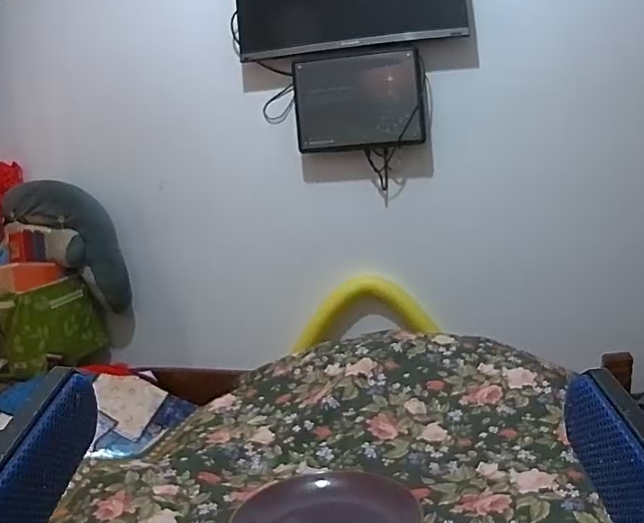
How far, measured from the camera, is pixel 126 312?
2041 millimetres

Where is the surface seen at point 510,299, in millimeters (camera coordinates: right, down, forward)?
(596, 125, 1701)

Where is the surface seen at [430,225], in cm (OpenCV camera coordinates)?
(33.6, -11.0, 171.5)

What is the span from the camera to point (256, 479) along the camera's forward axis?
652 millimetres

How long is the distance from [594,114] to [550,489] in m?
1.331

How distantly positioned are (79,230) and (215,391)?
3.041ft

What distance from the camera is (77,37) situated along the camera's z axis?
1.894 m

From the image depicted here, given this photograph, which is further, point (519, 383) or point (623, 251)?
point (623, 251)

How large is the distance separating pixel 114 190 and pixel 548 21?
1611mm

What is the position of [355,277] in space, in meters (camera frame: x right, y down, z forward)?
(0.107, 0.053, 1.803)

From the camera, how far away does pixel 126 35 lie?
1.841 metres

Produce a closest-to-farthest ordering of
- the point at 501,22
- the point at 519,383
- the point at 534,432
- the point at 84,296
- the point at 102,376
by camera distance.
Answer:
the point at 534,432 → the point at 519,383 → the point at 102,376 → the point at 501,22 → the point at 84,296

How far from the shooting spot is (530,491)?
1.838 ft

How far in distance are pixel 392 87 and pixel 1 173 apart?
1.587 meters

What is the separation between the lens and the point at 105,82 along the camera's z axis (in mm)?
1894

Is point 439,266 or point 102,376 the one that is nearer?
point 102,376

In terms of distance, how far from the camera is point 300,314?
6.146ft

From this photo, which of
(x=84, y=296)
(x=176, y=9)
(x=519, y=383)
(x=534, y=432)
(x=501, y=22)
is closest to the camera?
(x=534, y=432)

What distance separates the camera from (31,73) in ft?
6.475

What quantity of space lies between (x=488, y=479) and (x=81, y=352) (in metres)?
1.666

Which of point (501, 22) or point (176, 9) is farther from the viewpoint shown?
point (176, 9)

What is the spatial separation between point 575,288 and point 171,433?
1.312 m

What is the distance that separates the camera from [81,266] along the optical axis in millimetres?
1875
